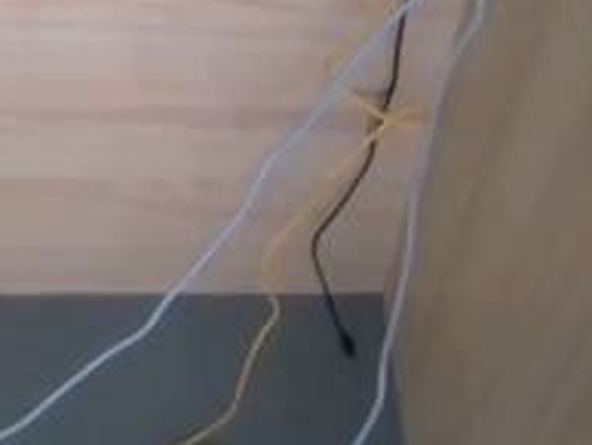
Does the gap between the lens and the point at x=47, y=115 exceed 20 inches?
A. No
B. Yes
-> B
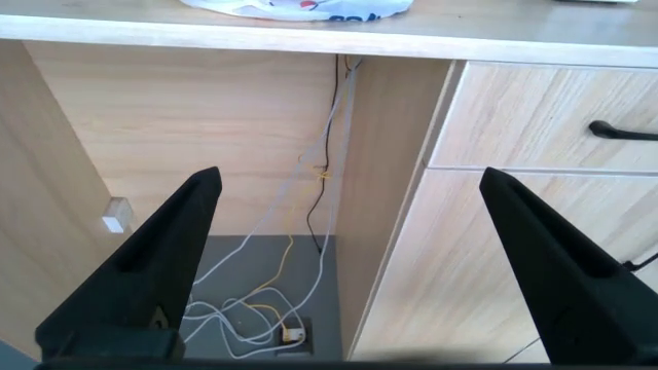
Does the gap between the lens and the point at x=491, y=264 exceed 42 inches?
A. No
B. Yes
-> A
